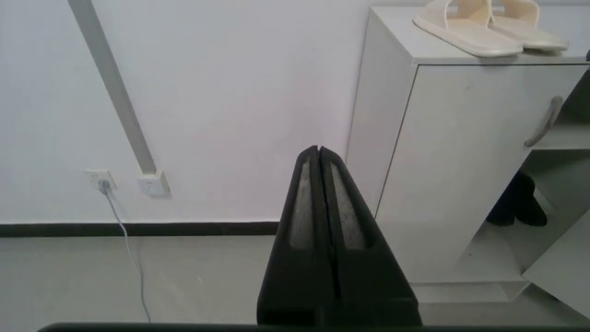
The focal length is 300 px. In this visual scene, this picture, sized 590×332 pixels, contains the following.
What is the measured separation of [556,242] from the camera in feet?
2.373

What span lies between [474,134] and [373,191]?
0.200 metres

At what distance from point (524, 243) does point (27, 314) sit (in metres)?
1.462

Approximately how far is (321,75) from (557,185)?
25.28 inches

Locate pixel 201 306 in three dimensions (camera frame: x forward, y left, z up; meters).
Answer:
(0.911, 0.277, -0.415)

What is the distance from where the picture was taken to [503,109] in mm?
447

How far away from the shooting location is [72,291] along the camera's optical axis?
3.101 ft

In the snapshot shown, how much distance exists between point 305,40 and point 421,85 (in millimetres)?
320

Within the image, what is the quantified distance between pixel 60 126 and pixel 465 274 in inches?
45.68

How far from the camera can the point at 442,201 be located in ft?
1.922

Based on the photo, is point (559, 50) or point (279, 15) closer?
point (559, 50)

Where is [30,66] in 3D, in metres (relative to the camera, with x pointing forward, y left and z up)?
(0.674, 0.585, 0.228)

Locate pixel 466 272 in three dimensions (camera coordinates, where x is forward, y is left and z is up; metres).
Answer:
(0.850, -0.491, -0.293)

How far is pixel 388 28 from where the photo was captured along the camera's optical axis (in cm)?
49.0

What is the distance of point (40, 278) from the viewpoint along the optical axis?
0.975 m

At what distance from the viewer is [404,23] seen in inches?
19.74

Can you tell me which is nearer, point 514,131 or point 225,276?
point 514,131

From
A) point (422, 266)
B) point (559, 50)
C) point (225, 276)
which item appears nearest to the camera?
point (559, 50)

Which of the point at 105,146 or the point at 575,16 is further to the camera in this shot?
the point at 105,146

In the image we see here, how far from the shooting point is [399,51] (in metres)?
0.444

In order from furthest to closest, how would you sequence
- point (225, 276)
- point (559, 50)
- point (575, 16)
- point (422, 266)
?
point (225, 276) → point (422, 266) → point (575, 16) → point (559, 50)

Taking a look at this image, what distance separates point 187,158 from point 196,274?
396mm

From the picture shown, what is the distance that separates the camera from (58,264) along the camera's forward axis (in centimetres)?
100.6
